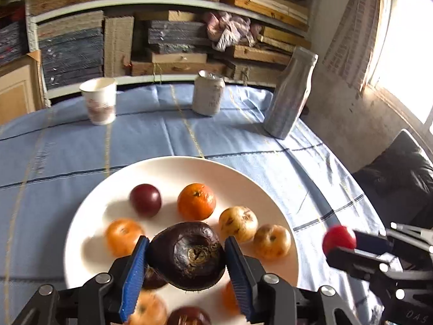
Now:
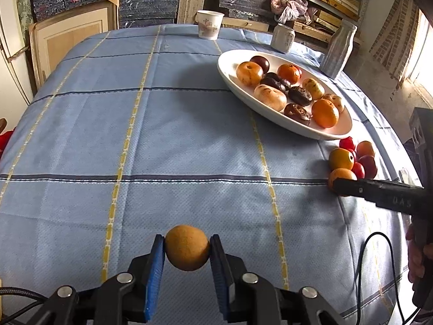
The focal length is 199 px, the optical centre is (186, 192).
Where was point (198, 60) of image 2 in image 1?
[68, 193]
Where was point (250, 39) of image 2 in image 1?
[165, 102]
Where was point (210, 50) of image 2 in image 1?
[94, 155]
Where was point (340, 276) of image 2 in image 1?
out of view
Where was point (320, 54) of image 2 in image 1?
[265, 95]
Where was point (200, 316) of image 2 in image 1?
out of view
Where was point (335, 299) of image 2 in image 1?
out of view
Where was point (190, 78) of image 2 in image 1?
[52, 251]
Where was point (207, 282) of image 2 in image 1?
out of view
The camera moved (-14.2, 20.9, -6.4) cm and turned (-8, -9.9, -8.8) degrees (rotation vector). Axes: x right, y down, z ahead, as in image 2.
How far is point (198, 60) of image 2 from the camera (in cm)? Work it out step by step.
In image 1: (68, 193)
Lens distortion: too large to triangulate
Depth by eye ~ 33.4 cm
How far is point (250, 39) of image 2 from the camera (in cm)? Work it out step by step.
In image 1: (165, 102)
Lens distortion: too large to triangulate
Depth by eye ~ 46.0 cm
